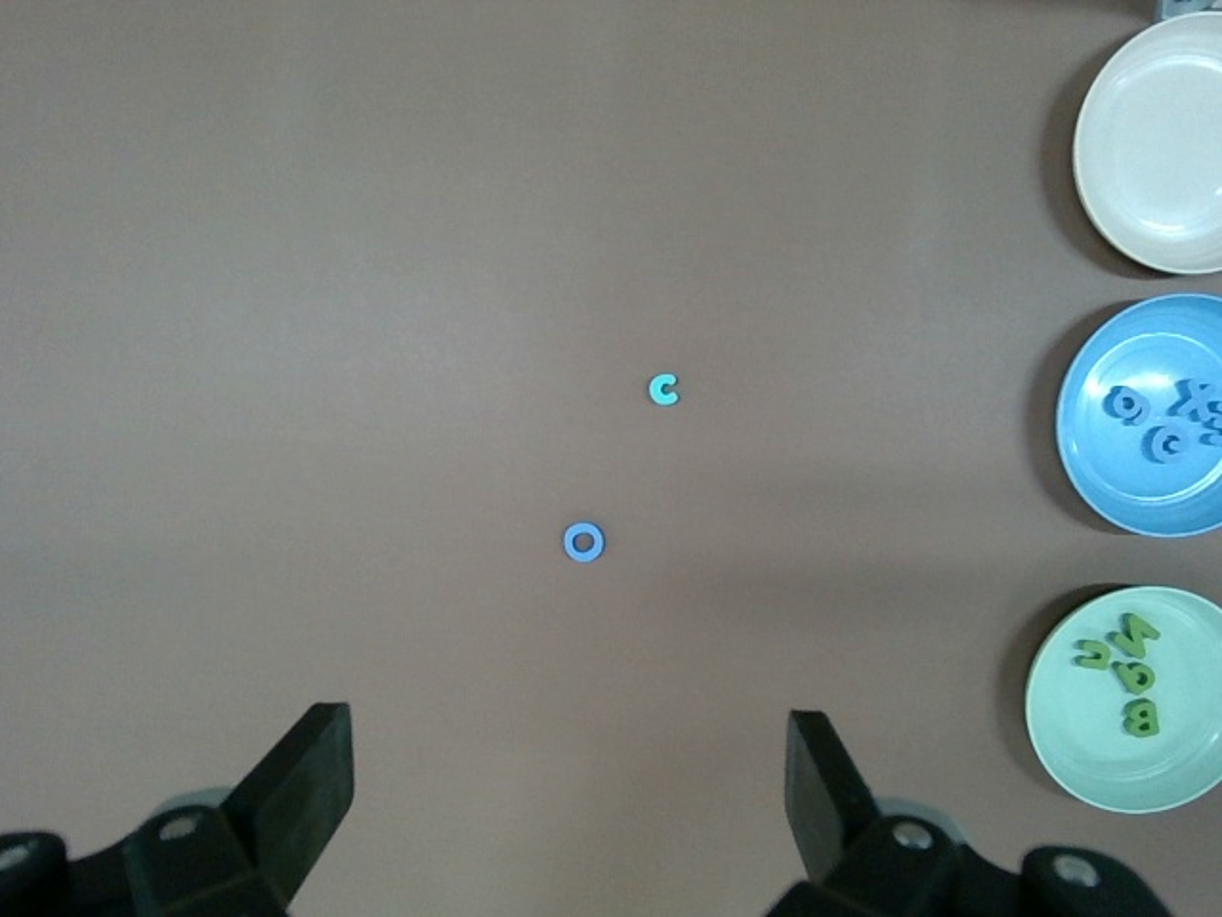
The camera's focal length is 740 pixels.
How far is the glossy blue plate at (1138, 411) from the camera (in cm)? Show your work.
Physical size ≈ 18.9 cm
Opposite edges: (1138, 304), (1138, 532)
Size in pixels = 532 - 304 = 228 px
Depth = focal length * physical size / size in pixels = 740 * 18.9 / 228 = 61.3 cm
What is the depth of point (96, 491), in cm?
61.7
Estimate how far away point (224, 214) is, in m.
0.599
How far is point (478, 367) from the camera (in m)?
0.614
